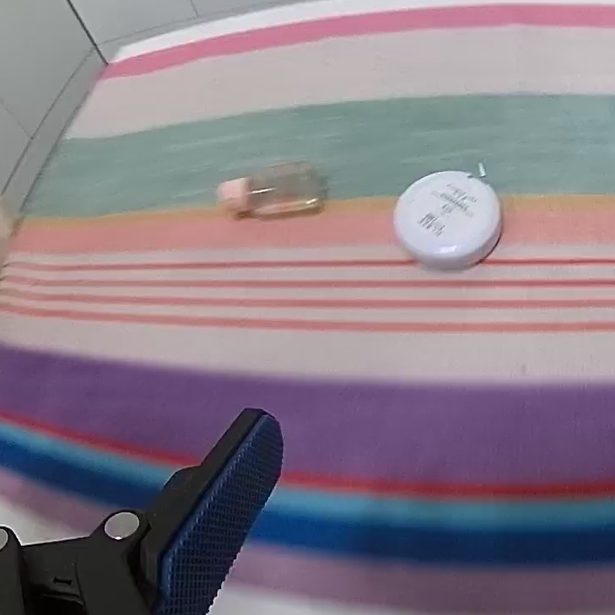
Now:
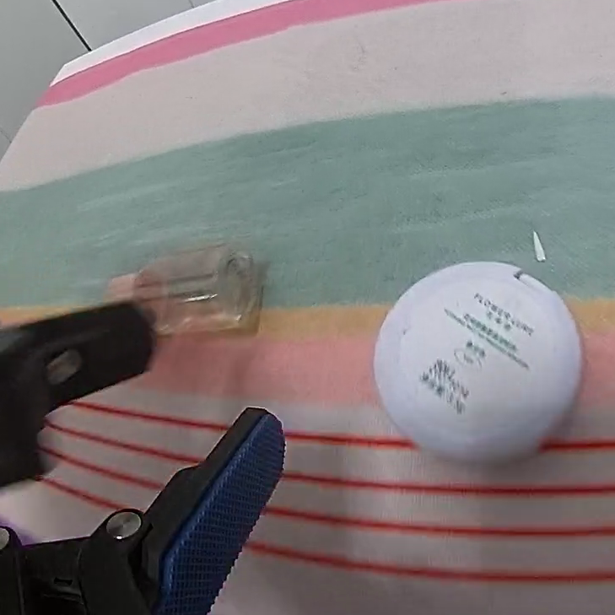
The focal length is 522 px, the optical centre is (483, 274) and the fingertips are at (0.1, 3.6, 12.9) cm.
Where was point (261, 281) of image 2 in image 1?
[323, 186]
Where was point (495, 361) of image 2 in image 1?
[457, 214]
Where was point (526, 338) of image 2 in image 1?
[473, 204]
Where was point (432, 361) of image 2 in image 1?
[424, 214]
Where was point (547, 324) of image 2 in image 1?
[483, 199]
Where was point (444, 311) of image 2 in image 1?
[431, 192]
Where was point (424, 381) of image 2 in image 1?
[420, 223]
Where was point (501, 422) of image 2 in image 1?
[458, 243]
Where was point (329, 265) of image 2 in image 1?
[365, 178]
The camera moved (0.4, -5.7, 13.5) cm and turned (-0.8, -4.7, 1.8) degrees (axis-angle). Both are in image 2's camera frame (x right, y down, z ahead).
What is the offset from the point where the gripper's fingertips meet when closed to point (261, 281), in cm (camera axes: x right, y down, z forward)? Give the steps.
Same point in image 1: (323, 186)
Lens distortion: large, but it mostly cancels out here
With the camera's turn undone = (323, 186) rotated by (0.8, 4.7, -1.8) degrees = (366, 185)
Shift in x = 366 - 261 = 105 px
Pixels from centre = 366 - 483 = -117 px
Depth = (focal length × move right - pixels from centre × move ahead) / shift = (522 × 0.4 - (-117) × 13.5) / 105 = (208.8 - (-1579.5)) / 105 = 1788.3 / 105 = 17.0 cm
Right of the camera ≈ -7.7 cm
Down from the camera ≈ 0.2 cm
From the fingertips = (right, down, depth) - fingertips = (-7.7, 0.2, 17.0) - (0.1, 3.6, 12.9) = (-7.8, -3.4, 4.1) cm
Between the fingers? no
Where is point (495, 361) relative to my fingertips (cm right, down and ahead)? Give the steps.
Same point in image 1: (457, 214)
Lens distortion: small
With the camera's turn undone = (457, 214) rotated by (0.8, 4.7, -1.8) degrees = (498, 207)
Shift in y = 207 - 361 = -154 px
Pixels from centre = 207 - 274 = -67 px
Depth = (focal length × move down - pixels from centre × move ahead) / shift = (522 × (-5.7) - (-67) × 13.5) / (-154) = (-2975.4 - (-904.5)) / (-154) = -2070.9 / (-154) = 13.4 cm
Right of the camera = (x - centre x) × depth / focal length = (495 - 483) × 13.4 / 522 = 0.3 cm
Down from the camera = (y - centre y) × depth / focal length = (361 - 274) × 13.4 / 522 = 2.2 cm
From the fingertips = (right, down, depth) - fingertips = (0.3, 2.2, 13.4) - (0.1, 3.6, 12.9) = (0.2, -1.4, 0.5) cm
Between the fingers? maybe
